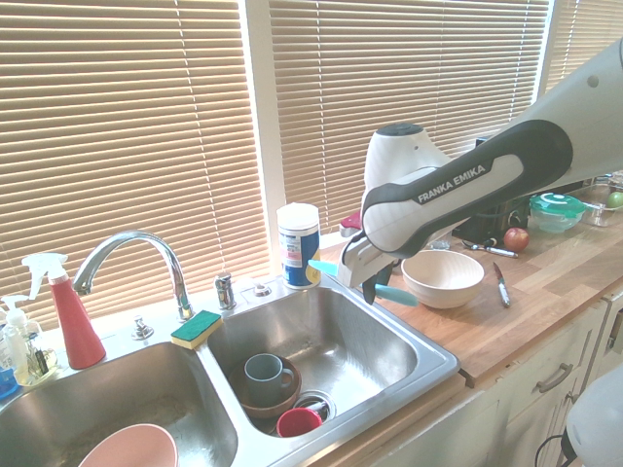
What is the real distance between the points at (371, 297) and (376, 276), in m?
0.06
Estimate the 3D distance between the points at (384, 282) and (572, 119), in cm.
45.7
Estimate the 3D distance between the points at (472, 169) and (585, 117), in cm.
10.3
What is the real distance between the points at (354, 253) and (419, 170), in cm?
16.4
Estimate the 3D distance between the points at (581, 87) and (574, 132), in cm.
4.2
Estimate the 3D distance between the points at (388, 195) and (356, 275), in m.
0.20
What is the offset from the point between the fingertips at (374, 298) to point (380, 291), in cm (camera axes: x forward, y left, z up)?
-0.8, -1.0, 1.5
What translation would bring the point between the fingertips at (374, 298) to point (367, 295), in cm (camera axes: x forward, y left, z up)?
-2.0, 1.7, 0.9
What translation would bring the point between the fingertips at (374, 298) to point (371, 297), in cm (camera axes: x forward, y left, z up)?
-2.8, 1.0, 0.6
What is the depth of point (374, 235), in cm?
51.3
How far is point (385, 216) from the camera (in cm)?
48.8
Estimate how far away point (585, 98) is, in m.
0.35
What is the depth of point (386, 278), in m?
0.75
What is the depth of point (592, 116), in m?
0.34
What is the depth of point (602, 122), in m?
0.34
